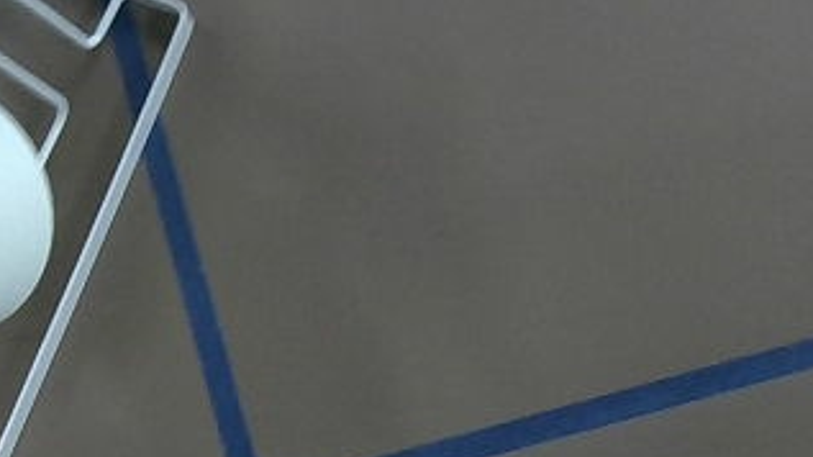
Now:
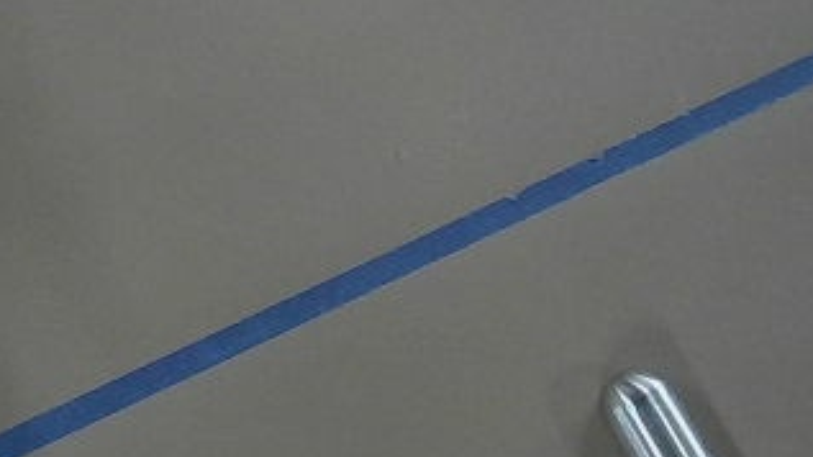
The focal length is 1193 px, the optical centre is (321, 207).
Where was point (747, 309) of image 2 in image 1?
out of view
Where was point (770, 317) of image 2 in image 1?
out of view
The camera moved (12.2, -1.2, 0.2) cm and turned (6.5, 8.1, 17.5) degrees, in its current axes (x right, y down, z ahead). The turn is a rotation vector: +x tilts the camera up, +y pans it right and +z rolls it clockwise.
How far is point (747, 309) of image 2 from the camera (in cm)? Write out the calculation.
In image 1: out of view, so can't triangulate
Depth ~ 40.4 cm
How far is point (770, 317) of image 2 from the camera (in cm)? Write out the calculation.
In image 1: out of view, so can't triangulate
Depth ~ 40.4 cm
